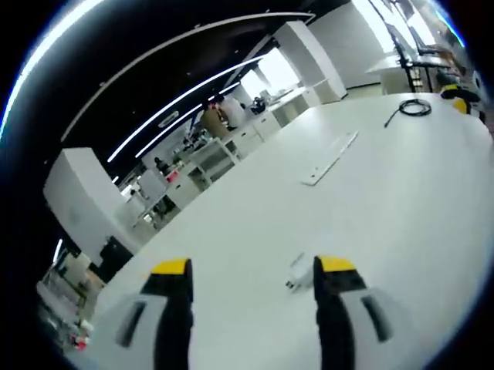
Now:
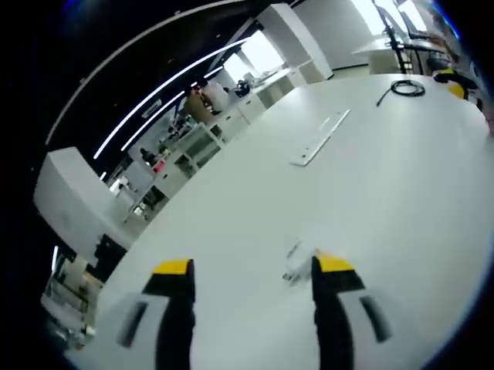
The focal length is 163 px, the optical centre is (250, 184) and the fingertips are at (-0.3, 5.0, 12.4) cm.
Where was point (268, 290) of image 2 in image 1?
[270, 297]
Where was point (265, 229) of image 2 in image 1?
[272, 241]
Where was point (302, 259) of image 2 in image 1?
[304, 269]
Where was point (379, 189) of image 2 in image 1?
[382, 206]
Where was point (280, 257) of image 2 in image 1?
[283, 266]
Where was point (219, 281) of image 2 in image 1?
[222, 287]
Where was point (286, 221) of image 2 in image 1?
[293, 235]
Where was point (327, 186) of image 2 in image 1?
[333, 204]
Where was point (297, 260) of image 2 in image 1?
[300, 270]
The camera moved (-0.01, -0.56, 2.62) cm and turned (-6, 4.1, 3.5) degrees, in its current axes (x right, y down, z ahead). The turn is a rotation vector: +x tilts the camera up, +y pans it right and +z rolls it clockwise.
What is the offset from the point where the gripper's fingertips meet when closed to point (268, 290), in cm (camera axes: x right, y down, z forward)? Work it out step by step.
Same point in image 1: (270, 297)
Lens distortion: too large to triangulate
Depth by eye ≈ 21.9 cm
Right of the camera ≈ 2.8 cm
Down from the camera ≈ 17.1 cm
From the fingertips = (right, down, depth) - fingertips = (2.8, 17.1, 21.9) - (-0.3, 5.0, 12.4) = (3.1, 12.1, 9.5) cm
Between the fingers? no
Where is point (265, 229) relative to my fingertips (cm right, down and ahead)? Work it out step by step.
Same point in image 1: (272, 241)
Lens distortion: small
Without the rotation = (272, 241) rotated by (6, -4.1, -3.5) degrees = (263, 221)
Shift in y = 221 - 229 = -8 px, too small to triangulate
Depth by eye ≈ 32.1 cm
Right of the camera ≈ 3.1 cm
Down from the camera ≈ 9.1 cm
From the fingertips = (right, down, depth) - fingertips = (3.1, 9.1, 32.1) - (-0.3, 5.0, 12.4) = (3.4, 4.1, 19.7) cm
Between the fingers? no
